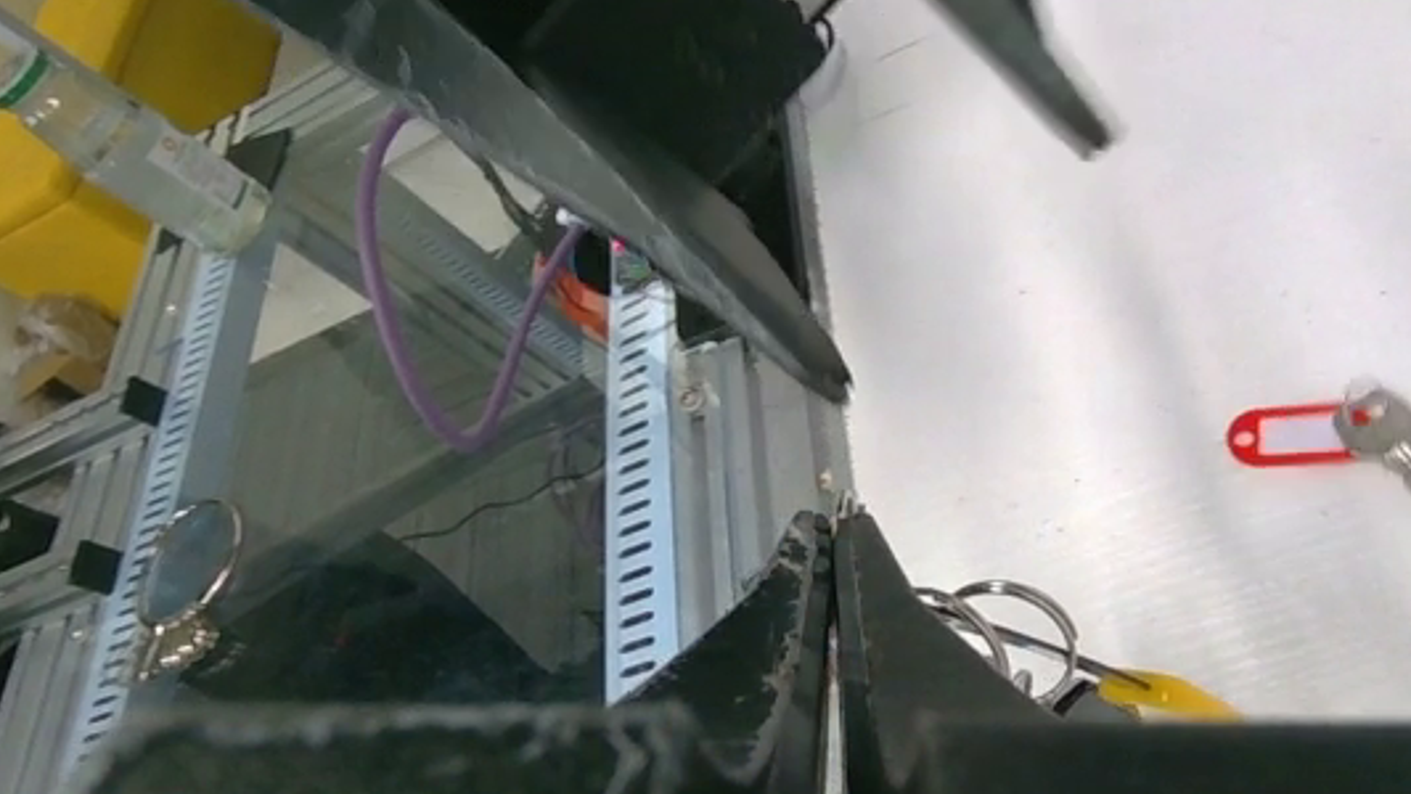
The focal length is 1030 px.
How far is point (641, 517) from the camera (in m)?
0.479
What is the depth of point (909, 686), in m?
0.084
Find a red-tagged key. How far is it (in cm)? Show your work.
Pixel: (1285, 432)
Opposite edges: (1227, 441), (1335, 432)
Apparent size = sqrt((1335 - 1227)^2 + (441 - 432)^2) = 108 px
Real size: about 3.6 cm
Distance from the camera = focal length * real size / apparent size = 1030 * 3.6 / 108 = 34.3 cm
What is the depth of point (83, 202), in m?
2.191
